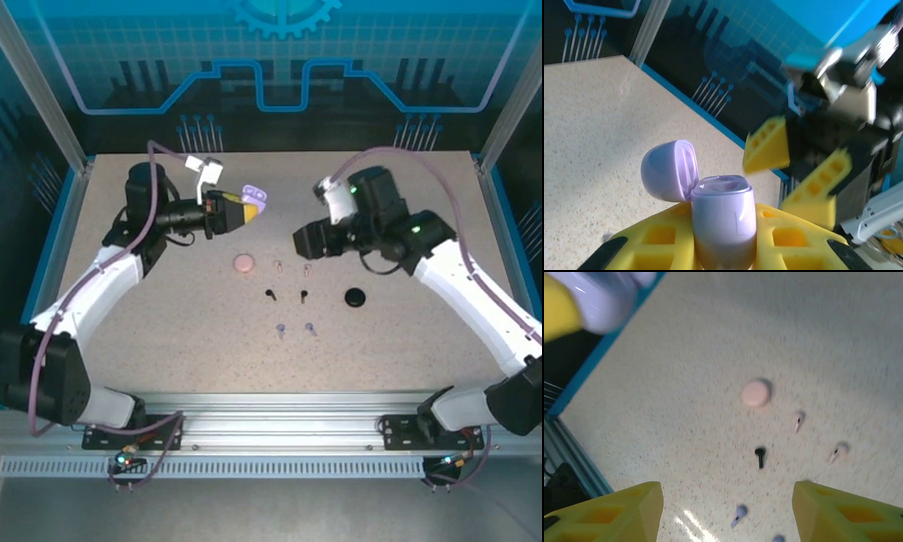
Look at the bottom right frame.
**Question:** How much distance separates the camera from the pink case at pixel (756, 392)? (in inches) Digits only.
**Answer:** 14.9

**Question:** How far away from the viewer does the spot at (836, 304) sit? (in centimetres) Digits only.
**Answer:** 39.8

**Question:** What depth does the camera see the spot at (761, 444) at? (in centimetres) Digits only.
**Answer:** 36.4

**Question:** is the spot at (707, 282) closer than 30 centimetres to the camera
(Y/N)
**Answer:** N

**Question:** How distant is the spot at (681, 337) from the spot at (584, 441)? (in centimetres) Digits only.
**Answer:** 33.8

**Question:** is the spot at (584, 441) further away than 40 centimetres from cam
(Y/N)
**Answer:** Y

